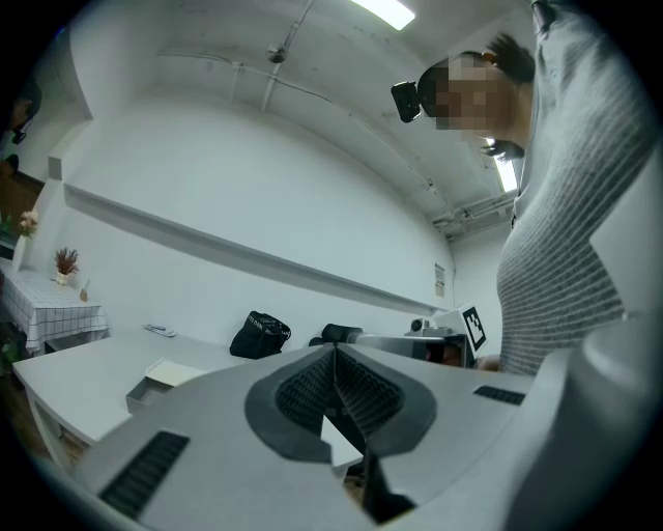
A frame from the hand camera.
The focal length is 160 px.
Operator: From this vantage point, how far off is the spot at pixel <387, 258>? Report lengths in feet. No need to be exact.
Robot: 5 ft
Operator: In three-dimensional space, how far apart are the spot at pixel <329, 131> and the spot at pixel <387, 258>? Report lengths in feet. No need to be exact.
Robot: 5 ft
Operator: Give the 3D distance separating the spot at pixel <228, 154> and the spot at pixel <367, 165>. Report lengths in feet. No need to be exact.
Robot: 5 ft
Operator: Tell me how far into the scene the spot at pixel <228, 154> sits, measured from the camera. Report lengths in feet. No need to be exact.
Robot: 3 ft
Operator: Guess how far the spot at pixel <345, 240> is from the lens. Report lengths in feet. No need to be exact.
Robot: 5 ft
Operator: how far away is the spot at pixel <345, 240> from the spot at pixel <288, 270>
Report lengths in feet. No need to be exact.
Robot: 2 ft
